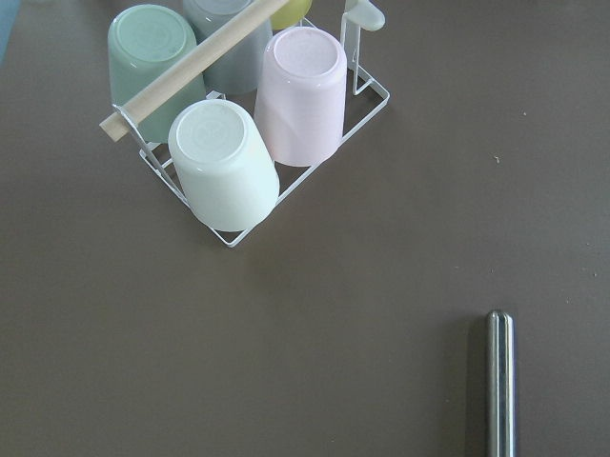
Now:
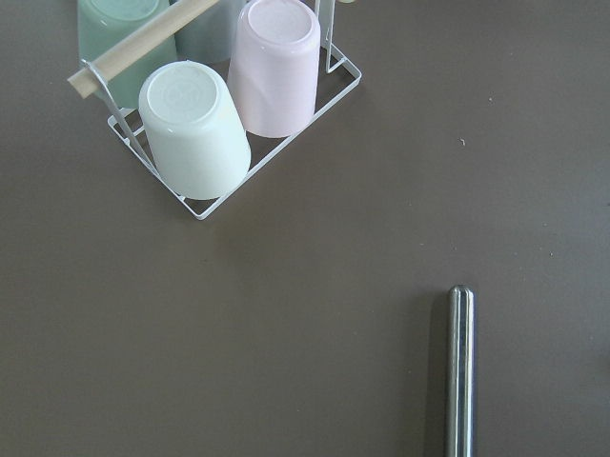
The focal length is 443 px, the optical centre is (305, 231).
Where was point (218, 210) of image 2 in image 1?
[249, 238]
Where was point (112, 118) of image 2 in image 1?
[142, 152]
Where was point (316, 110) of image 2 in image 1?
[344, 133]
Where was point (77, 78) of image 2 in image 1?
[108, 123]
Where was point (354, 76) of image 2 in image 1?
[381, 97]
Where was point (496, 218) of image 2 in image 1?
[534, 238]
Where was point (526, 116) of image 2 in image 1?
[563, 130]
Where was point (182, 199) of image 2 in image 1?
[213, 229]
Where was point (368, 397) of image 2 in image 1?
[404, 427]
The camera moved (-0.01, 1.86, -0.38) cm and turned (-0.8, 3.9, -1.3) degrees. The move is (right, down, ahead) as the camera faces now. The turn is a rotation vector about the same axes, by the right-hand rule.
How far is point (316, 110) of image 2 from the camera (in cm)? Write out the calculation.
Match in image 1: (344, 133)
Lens distortion: small
Without the rotation = (344, 133) rotated by (0.8, -3.9, 1.3) degrees = (316, 127)
Disparity in y = 127 − 110 = 17 px
Pixels from centre = 127 − 231 = -104 px
Depth = (focal length × move down − pixels from centre × move ahead) / disparity = (443 × 1.86 − (-104) × (-0.38)) / 17 = (823.98 − 39.52) / 17 = 784.46 / 17 = 46.1 cm
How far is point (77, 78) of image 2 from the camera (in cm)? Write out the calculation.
Match in image 1: (108, 123)
Lens distortion: small
Without the rotation = (108, 123) rotated by (0.8, -3.9, 1.3) degrees = (73, 108)
Disparity in y = 108 − 78 = 30 px
Pixels from centre = 108 − 231 = -123 px
Depth = (focal length × move down − pixels from centre × move ahead) / disparity = (443 × 1.86 − (-123) × (-0.38)) / 30 = (823.98 − 46.74) / 30 = 777.24 / 30 = 25.9 cm
